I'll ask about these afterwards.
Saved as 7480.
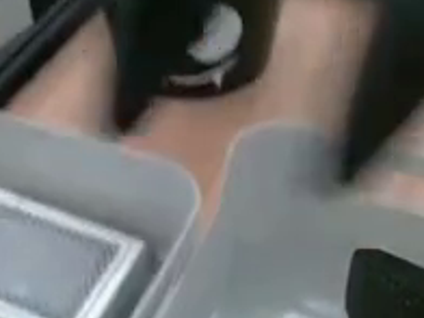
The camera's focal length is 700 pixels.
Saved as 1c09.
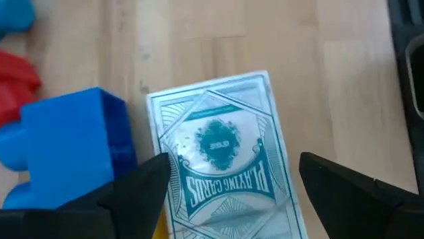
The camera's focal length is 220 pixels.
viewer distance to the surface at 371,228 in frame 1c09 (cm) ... 6
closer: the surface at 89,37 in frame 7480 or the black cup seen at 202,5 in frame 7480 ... black cup seen at 202,5 in frame 7480
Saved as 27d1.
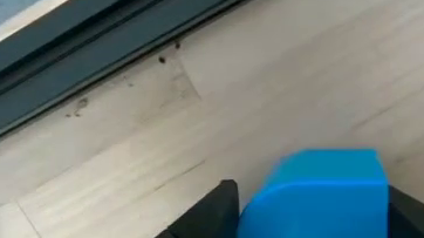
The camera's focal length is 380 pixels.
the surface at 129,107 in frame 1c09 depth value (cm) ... 12
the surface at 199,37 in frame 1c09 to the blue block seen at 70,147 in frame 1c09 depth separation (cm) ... 3
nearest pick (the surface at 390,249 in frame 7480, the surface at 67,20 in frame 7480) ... surface at 390,249 in frame 7480
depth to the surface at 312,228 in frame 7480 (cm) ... 37
